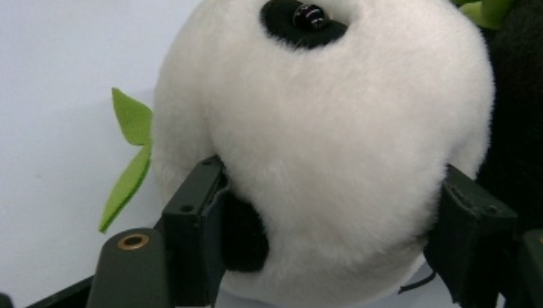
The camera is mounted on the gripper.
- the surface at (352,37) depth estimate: 8.0 cm
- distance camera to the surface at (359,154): 8.4 cm
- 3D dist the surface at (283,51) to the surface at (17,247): 13.1 cm
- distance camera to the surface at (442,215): 7.6 cm
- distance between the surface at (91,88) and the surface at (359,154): 17.1 cm
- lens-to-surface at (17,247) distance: 13.7 cm
